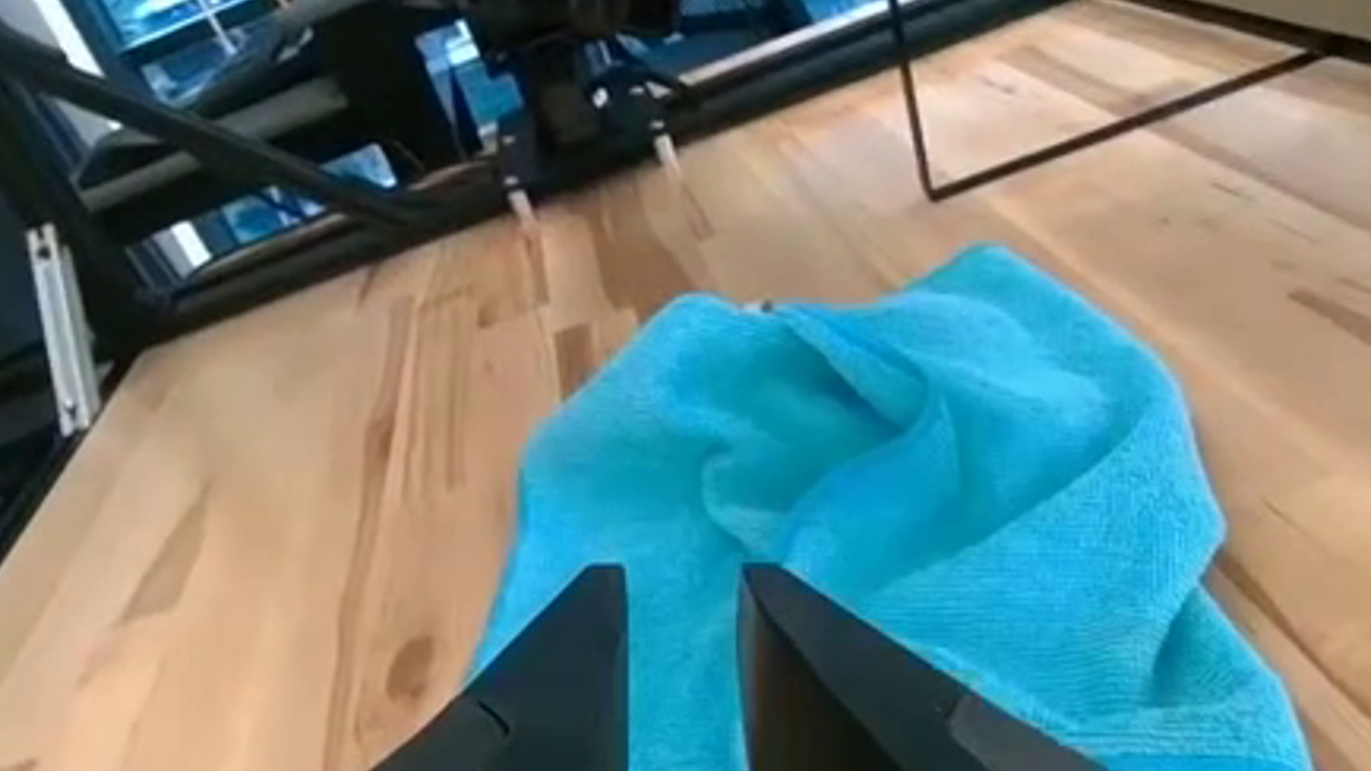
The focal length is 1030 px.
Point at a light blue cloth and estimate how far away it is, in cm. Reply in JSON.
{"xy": [927, 447], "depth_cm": 30.0}
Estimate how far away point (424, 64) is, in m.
1.010
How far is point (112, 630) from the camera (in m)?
0.441
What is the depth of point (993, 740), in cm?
6.8
